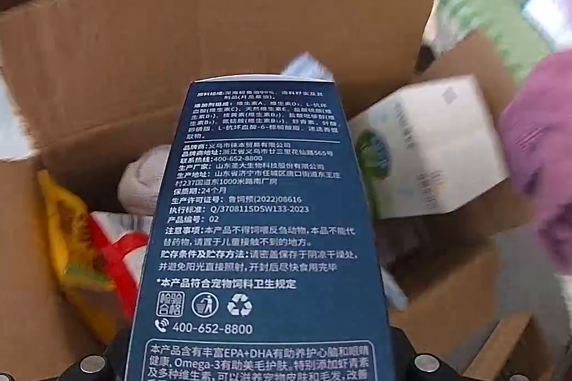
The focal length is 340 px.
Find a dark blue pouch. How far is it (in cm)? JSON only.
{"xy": [262, 238], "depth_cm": 9.2}
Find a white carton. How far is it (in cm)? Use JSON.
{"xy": [429, 149], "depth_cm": 17.7}
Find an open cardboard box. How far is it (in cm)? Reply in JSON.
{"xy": [162, 60], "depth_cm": 16.9}
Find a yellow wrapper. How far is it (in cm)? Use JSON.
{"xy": [73, 238], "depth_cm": 16.7}
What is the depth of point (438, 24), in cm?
23.1
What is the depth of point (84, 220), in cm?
17.6
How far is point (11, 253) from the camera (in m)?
0.138
